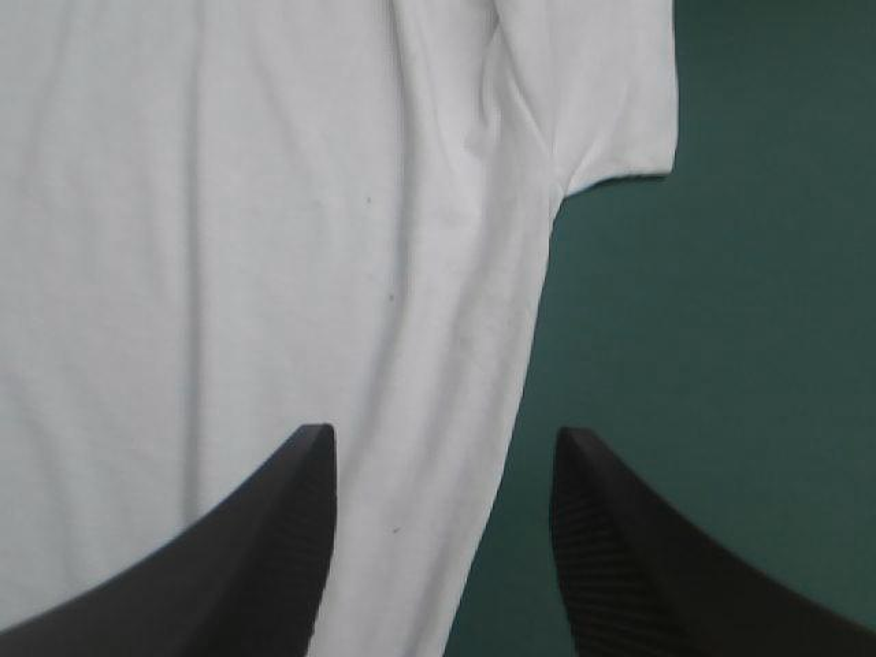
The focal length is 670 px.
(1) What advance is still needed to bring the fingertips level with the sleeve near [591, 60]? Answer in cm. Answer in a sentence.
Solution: Ignoring sideways offset, the sleeve near [591, 60] is ahead of the fingertips along the tool axis by 29.9 cm.
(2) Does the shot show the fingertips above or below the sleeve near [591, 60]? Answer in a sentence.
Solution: The fingertips appear below the sleeve near [591, 60] in the shot.
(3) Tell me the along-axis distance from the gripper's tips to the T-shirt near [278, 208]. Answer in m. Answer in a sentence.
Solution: The along-axis distance from the fingertips to the T-shirt near [278, 208] works out to 0.243 m.
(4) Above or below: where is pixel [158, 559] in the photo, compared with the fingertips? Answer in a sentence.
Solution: Pixel [158, 559] appears below the fingertips in the photo.
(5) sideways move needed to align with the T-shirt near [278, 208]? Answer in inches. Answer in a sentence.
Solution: The left/right gap between the gripper fingers and the T-shirt near [278, 208] measures 3.3 in to the left.
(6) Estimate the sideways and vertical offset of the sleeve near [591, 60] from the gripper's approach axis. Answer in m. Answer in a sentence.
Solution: To center the sleeve near [591, 60] on the tool axis, the gripper moves 0.085 m to the right and 0.062 m up.
